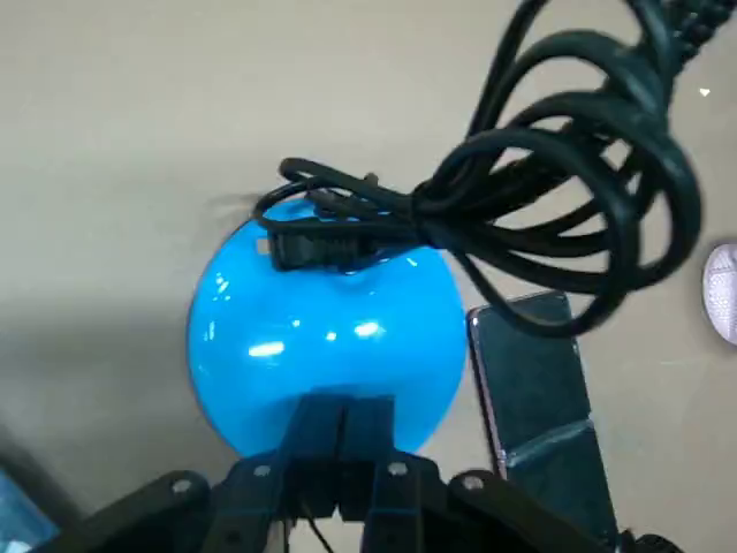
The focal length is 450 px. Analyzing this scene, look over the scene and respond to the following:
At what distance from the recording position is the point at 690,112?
0.361 m

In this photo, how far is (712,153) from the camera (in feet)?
1.204

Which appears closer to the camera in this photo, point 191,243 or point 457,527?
point 457,527

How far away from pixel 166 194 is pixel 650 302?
0.320 m

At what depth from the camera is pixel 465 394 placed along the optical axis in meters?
0.249

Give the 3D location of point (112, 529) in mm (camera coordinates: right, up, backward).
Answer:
(-49, -46, -83)

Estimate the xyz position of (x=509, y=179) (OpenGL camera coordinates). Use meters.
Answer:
(0.032, 0.024, -0.105)

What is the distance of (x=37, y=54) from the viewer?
7.20 inches

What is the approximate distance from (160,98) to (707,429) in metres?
0.415

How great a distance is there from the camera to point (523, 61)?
0.076 m

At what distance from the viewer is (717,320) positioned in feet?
1.117

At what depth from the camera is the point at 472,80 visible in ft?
0.897

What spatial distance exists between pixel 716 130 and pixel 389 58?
306 mm

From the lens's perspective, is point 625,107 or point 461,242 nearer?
point 625,107

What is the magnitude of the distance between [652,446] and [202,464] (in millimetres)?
290

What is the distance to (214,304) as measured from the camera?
0.195 metres

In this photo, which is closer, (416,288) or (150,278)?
(150,278)
